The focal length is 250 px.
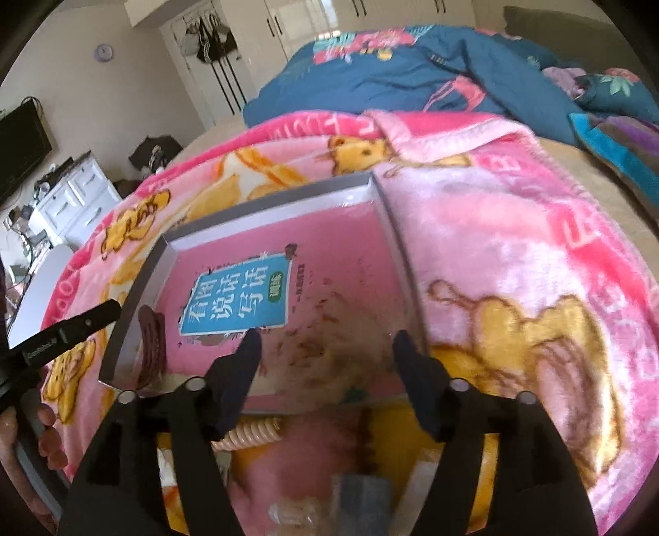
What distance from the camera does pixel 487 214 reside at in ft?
0.669

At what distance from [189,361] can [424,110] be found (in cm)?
56.1

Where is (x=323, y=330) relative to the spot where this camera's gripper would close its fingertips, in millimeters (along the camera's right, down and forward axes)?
(-4, 2, 31)

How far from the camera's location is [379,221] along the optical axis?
254 mm

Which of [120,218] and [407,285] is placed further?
[120,218]

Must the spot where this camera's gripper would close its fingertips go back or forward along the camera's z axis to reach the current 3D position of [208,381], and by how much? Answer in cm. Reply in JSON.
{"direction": "back", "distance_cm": 5.5}

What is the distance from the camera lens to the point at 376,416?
140mm

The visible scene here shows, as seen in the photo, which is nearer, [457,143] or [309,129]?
[457,143]

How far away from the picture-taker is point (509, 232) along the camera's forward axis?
19.1cm

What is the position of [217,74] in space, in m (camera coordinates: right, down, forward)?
(-1.353, -2.402, 2.183)

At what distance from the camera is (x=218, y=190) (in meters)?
0.429

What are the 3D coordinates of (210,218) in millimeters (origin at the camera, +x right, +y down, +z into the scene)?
(-152, -68, 299)

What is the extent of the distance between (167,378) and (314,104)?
48.2 cm

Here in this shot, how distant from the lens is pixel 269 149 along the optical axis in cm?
42.2

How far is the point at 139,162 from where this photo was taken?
1.566 meters

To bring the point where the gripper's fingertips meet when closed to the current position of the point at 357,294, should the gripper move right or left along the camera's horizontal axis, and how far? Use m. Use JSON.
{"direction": "right", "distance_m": 0.023}

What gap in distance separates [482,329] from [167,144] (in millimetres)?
2397

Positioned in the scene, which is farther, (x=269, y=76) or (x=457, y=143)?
(x=269, y=76)

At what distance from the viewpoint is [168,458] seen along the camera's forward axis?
0.117m

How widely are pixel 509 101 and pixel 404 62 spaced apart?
21.7 centimetres

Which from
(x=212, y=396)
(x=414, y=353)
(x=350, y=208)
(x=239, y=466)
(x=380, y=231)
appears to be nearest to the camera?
(x=212, y=396)

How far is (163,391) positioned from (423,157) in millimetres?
407

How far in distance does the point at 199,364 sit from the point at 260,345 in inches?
5.30

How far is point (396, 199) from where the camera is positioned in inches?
10.01

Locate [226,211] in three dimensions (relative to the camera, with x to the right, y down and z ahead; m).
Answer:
(-0.126, -0.075, 0.294)

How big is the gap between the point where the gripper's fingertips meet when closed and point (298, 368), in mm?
31

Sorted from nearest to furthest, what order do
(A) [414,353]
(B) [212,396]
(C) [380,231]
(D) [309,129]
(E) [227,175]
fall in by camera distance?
(B) [212,396], (A) [414,353], (C) [380,231], (D) [309,129], (E) [227,175]
